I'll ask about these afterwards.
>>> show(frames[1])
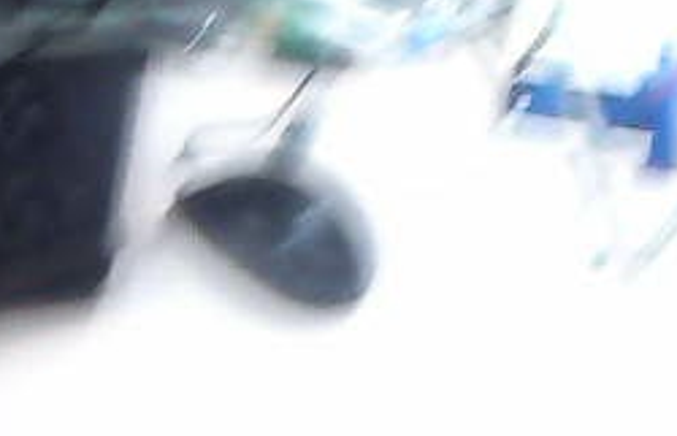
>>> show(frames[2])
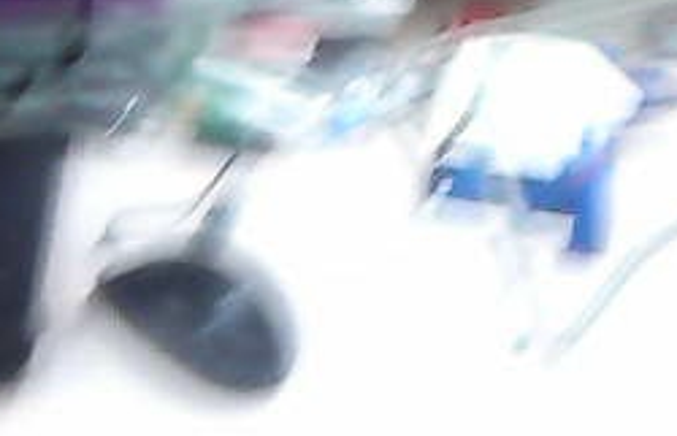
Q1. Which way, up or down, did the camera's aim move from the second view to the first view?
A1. Down.

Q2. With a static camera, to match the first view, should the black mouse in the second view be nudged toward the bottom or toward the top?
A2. Toward the top.

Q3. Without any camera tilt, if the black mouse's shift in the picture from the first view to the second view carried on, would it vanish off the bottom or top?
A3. Bottom.

